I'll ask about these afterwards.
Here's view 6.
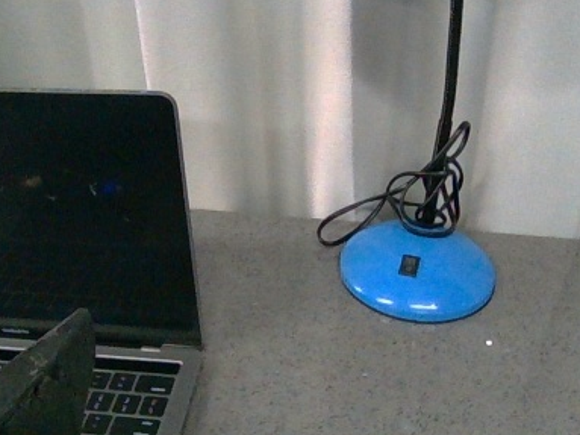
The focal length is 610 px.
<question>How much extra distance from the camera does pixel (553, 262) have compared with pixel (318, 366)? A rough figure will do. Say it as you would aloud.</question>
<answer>eleven centimetres</answer>
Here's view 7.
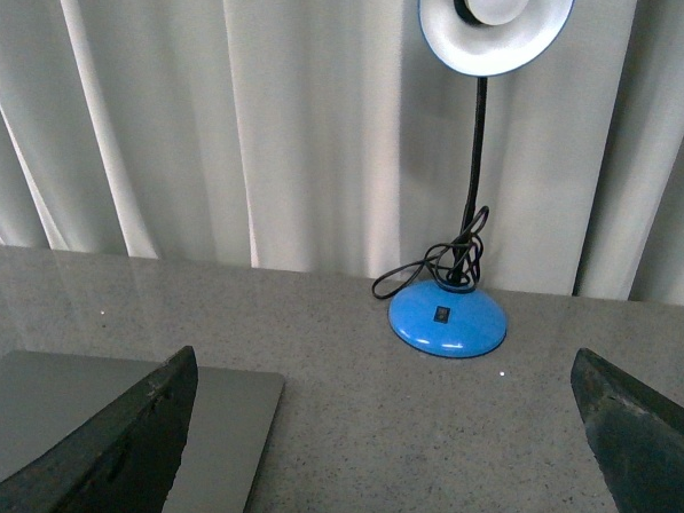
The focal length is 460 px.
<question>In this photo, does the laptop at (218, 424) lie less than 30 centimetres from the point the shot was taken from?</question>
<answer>no</answer>
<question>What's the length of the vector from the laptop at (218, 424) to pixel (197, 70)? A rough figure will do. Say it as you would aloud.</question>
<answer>forty-one centimetres</answer>
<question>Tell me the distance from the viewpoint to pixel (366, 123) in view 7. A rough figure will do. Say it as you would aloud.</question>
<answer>fifty-four centimetres</answer>
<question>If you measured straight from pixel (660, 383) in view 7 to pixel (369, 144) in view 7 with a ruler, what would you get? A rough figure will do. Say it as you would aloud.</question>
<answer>forty-one centimetres</answer>
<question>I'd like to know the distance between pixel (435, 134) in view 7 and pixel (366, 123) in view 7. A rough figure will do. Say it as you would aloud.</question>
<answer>eight centimetres</answer>
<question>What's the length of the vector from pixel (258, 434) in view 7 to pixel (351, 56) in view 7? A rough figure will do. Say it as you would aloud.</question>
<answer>forty-one centimetres</answer>
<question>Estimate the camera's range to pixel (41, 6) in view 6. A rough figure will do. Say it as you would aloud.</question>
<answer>fifty-eight centimetres</answer>
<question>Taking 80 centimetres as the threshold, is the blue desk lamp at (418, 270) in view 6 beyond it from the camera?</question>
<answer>no</answer>
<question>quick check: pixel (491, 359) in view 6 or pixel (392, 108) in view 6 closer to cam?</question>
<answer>pixel (491, 359) in view 6</answer>
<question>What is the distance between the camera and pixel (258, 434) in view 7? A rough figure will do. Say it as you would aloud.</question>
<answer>forty centimetres</answer>
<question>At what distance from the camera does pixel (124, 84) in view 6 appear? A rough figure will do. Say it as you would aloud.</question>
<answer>sixty-one centimetres</answer>
